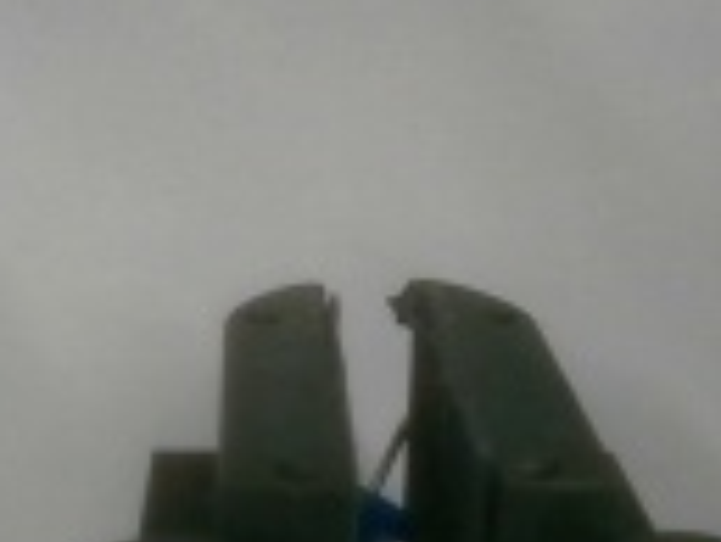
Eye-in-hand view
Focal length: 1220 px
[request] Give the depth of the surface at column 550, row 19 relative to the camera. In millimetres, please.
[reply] 148
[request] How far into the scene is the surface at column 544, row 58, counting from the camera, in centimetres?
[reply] 14.6
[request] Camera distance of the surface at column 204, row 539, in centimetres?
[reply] 7.2
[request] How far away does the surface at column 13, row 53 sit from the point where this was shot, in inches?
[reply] 5.6
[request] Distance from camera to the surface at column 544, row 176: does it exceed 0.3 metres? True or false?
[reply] false
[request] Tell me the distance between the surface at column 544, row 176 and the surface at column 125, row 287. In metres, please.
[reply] 0.049
